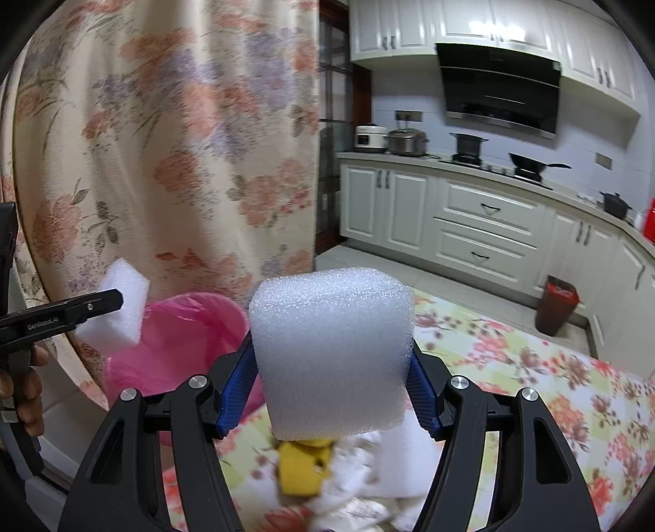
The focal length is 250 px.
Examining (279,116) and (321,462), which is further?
(279,116)

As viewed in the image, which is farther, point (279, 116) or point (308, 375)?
point (279, 116)

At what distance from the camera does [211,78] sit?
12.12 inches

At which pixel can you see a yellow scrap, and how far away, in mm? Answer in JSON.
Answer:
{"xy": [304, 465], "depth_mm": 197}

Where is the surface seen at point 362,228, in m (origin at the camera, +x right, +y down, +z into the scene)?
(0.265, -0.333, 1.956)

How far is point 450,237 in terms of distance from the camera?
4.990 ft

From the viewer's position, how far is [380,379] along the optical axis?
0.298 ft

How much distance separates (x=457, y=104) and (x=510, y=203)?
892 millimetres

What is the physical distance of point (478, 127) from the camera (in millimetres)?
1474

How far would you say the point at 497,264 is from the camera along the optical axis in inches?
53.63

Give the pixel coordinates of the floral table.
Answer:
[572,392]

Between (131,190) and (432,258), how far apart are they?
1722 millimetres

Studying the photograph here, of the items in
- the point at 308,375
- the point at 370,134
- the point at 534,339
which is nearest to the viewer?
the point at 308,375

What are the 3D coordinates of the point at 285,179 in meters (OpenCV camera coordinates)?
(-0.098, -0.201, 0.531)

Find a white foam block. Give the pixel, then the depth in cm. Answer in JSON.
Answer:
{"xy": [330, 351], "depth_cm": 8.6}

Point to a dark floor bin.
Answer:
(557,307)

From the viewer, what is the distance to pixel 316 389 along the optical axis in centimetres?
8.7

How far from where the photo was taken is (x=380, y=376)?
9.1 centimetres

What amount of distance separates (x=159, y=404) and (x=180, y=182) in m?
0.369

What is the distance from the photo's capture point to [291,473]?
18.8 cm

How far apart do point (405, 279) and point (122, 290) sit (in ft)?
5.485
